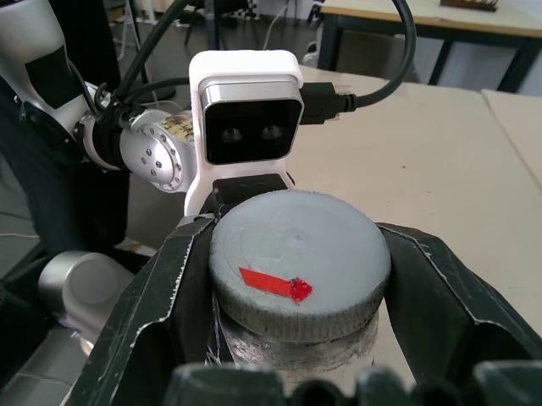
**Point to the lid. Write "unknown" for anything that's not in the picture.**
(x=298, y=262)

